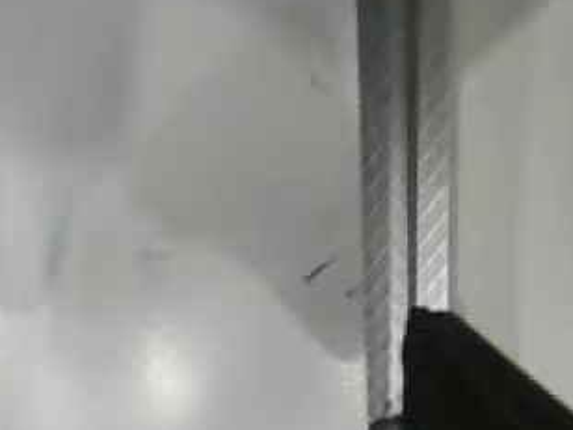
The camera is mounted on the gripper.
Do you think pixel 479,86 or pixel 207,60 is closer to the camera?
pixel 207,60
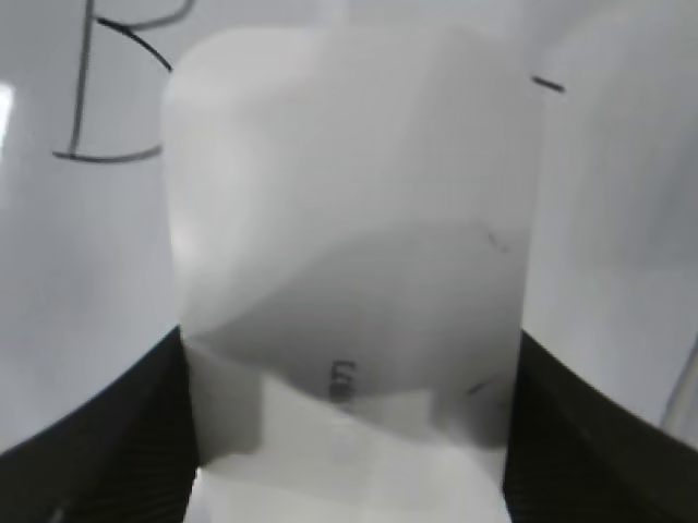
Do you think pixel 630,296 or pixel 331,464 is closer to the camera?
pixel 331,464
